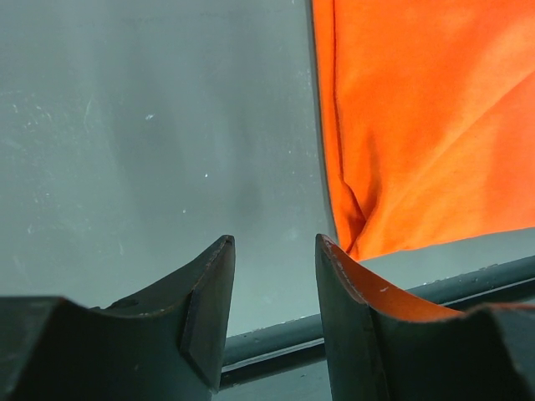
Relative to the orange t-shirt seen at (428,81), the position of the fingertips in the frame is lower.
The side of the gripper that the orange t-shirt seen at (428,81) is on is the right.
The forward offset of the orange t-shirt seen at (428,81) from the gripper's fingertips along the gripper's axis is 6cm.
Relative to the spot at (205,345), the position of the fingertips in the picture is higher.
